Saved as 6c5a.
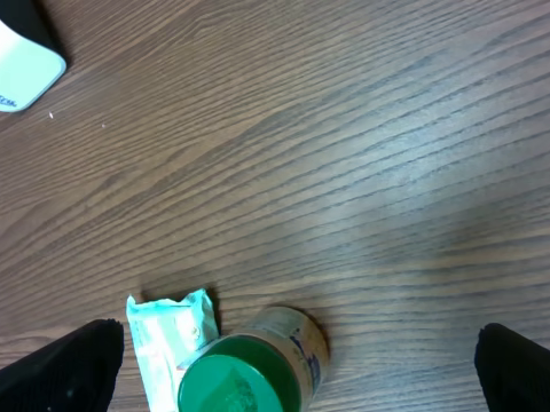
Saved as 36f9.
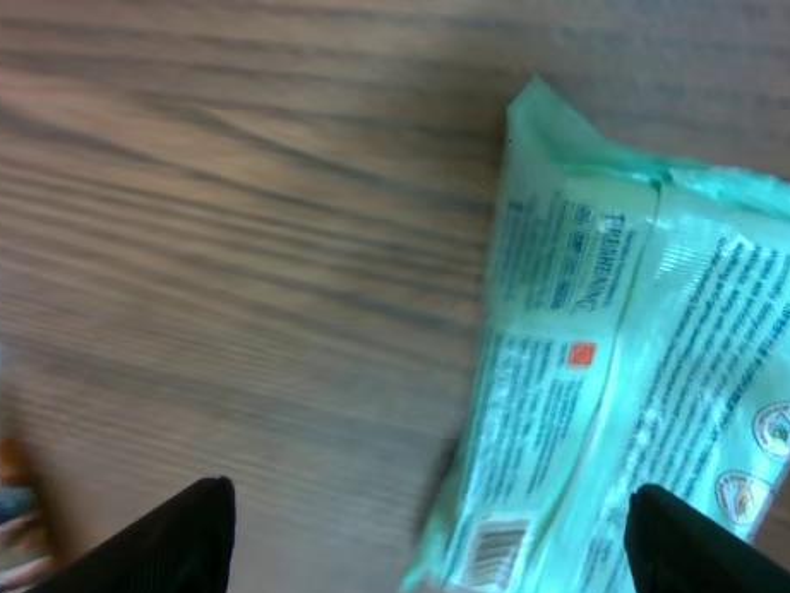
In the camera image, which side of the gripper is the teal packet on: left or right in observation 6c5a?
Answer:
Left
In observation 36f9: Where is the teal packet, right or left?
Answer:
Right
